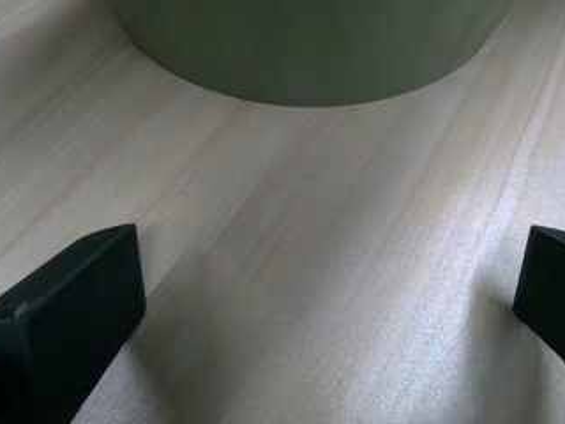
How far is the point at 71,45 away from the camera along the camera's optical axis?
142mm

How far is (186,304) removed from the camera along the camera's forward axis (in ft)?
0.323

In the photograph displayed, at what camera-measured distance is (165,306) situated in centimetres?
9.8

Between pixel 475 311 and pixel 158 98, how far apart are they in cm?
11.6

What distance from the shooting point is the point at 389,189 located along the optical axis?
0.112 meters

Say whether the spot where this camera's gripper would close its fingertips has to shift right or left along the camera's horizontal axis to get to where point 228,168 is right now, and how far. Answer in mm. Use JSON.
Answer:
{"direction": "left", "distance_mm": 29}

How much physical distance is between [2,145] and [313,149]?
98 millimetres

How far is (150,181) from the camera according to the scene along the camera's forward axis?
0.378 feet

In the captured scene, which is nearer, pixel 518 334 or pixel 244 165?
pixel 518 334

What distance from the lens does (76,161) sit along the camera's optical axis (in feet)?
0.390

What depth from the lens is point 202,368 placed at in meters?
0.091

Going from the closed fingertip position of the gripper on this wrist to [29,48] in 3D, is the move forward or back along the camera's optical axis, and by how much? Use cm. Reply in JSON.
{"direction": "forward", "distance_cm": 2.9}

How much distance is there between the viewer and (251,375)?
90mm

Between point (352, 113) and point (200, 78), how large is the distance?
0.169 ft

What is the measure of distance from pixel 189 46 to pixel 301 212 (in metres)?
0.060

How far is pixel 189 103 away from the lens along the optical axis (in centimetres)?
12.8

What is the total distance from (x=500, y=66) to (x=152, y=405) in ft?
0.495

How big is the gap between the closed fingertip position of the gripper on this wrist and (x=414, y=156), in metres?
0.037

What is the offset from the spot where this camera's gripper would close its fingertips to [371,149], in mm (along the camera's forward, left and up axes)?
(5, -14, 27)

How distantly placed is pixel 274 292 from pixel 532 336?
0.065 m

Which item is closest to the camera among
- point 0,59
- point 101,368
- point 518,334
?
point 101,368

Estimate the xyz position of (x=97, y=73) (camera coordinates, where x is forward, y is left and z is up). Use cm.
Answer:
(13.5, 6.4, 4.9)

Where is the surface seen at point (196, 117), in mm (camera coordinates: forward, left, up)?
(125, 28, 31)

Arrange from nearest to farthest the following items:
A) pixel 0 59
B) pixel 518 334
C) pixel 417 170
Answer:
1. pixel 518 334
2. pixel 417 170
3. pixel 0 59

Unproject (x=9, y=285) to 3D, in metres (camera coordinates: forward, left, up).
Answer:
(0.102, 0.071, -0.019)

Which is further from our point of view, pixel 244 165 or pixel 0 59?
pixel 0 59
